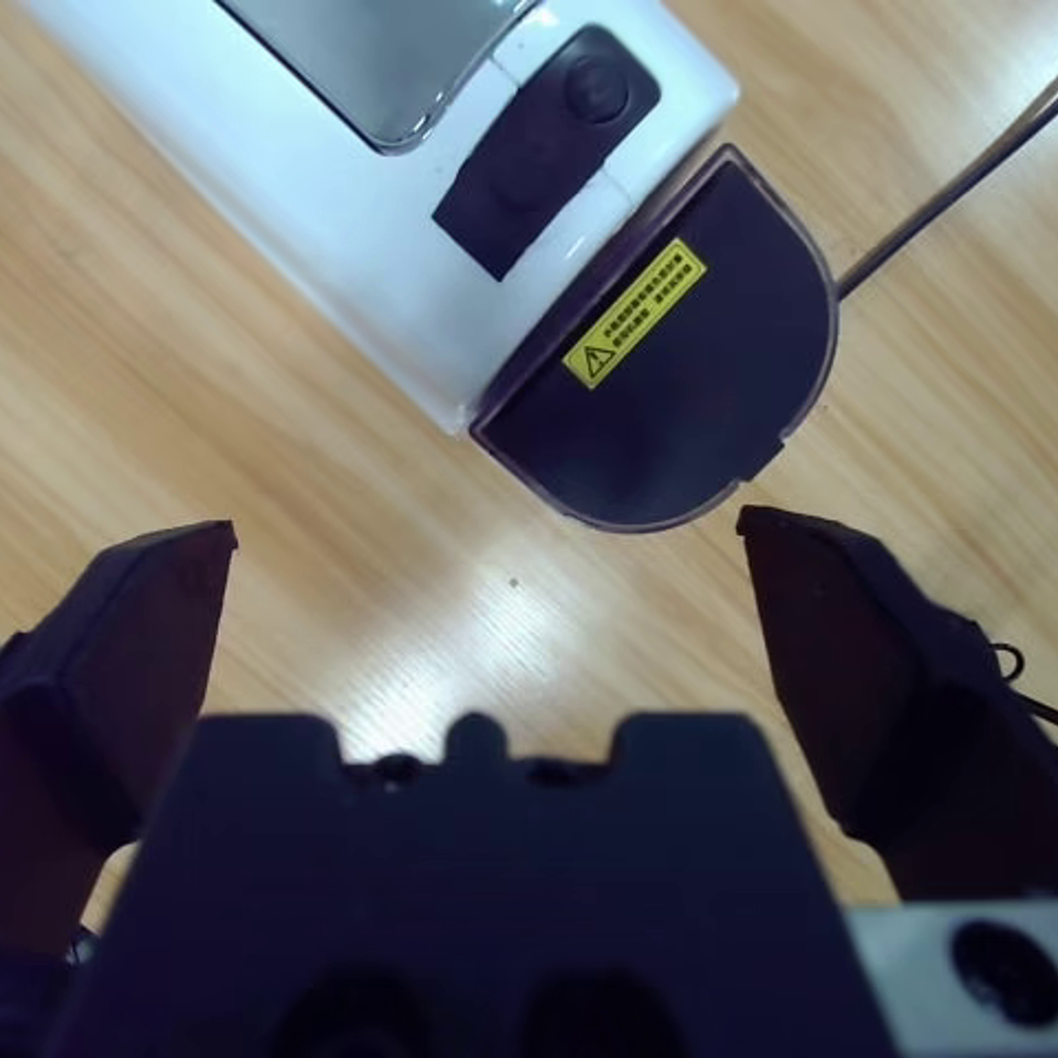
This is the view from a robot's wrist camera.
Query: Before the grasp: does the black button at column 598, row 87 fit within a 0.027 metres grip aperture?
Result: Yes
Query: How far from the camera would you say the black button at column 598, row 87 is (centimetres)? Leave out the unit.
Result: 12.6
